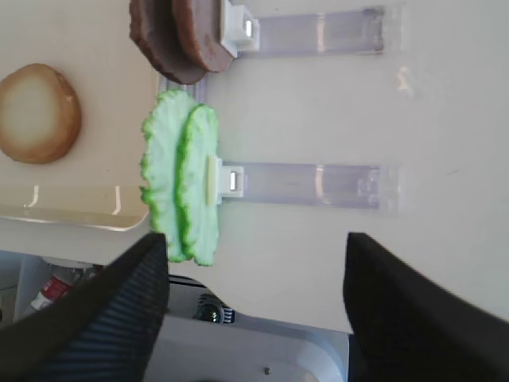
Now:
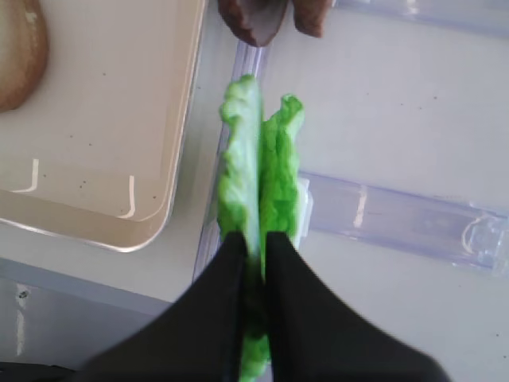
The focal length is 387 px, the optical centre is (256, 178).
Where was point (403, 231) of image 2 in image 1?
[312, 192]
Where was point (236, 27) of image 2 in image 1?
[163, 72]
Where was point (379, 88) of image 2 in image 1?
[277, 100]
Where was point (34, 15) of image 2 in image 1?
[71, 97]
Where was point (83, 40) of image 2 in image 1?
[100, 107]
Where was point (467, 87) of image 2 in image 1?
[331, 88]
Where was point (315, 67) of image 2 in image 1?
[235, 95]
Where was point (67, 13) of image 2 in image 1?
[91, 94]
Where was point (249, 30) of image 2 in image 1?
[171, 73]
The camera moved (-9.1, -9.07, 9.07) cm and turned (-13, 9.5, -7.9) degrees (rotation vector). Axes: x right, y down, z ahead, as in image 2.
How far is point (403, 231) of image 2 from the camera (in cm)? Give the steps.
Same point in image 1: (312, 192)
Lens distortion: small
With the camera's turn undone = (312, 192) rotated by (13, -9.5, 7.9) degrees = (251, 107)
Parallax in x = 251 − 403 = -152 px
Pixels from centre = 251 − 256 = -5 px
Depth = (focal length × move right − pixels from centre × move ahead) ÷ parallax = (387 × (-9.1) − (-5) × 9.07) ÷ (-152) = (-3521.7 − (-45.35)) ÷ (-152) = -3476.35 ÷ (-152) = 22.9 cm
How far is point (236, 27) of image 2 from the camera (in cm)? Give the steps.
Same point in image 1: (163, 72)
Lens distortion: small
With the camera's turn undone = (163, 72) rotated by (13, -9.5, 7.9) degrees = (103, -59)
Parallax in x = 103 − 236 = -133 px
Pixels from centre = 103 − 256 = -153 px
Depth = (focal length × move right − pixels from centre × move ahead) ÷ parallax = (387 × (-9.1) − (-153) × 9.07) ÷ (-133) = (-3521.7 − (-1387.71)) ÷ (-133) = -2133.99 ÷ (-133) = 16.0 cm
